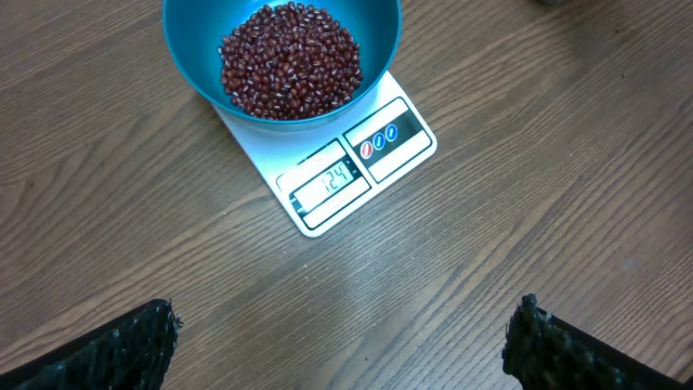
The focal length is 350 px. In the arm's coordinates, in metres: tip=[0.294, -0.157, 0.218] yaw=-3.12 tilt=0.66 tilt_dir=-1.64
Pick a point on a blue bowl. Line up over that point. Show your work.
Blue bowl: at (280, 60)
Where the gripper would land: (328, 284)
Gap right in the picture ≈ -0.044 m
Gap up in the picture ≈ 0.181 m
Picture right, in the arm's axes = (cos(yaw), sin(yaw)) = (cos(-3.12), sin(-3.12)) = (-1.000, -0.022)
Picture up, in the arm's axes = (-sin(yaw), cos(yaw)) = (0.022, -1.000)
Move = gap right × picture right + gap up × picture up = -0.044 × (-1.000, -0.022) + 0.181 × (0.022, -1.000) = (0.048, -0.180) m
New position = tip + move = (0.294, -0.157) + (0.048, -0.180) = (0.342, -0.337) m
Distance to move = √(0.048² + (-0.180)²) = 0.186 m
Lined up already (within 0.02 m)? 0.186 ≥ 0.02, so no
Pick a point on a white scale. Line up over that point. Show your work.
White scale: at (357, 163)
Where the gripper would land: (328, 284)
Gap right in the picture ≈ 0.024 m
Gap up in the picture ≈ 0.107 m
Picture right, in the arm's axes = (cos(yaw), sin(yaw)) = (cos(-3.12), sin(-3.12)) = (-1.000, -0.022)
Picture up, in the arm's axes = (-sin(yaw), cos(yaw)) = (0.022, -1.000)
Move = gap right × picture right + gap up × picture up = 0.024 × (-1.000, -0.022) + 0.107 × (0.022, -1.000) = (-0.022, -0.108) m
New position = tip + move = (0.294, -0.157) + (-0.022, -0.108) = (0.272, -0.265) m
Distance to move = √((-0.022)² + (-0.108)²) = 0.110 m
Lined up already (within 0.02 m)? 0.110 ≥ 0.02, so no
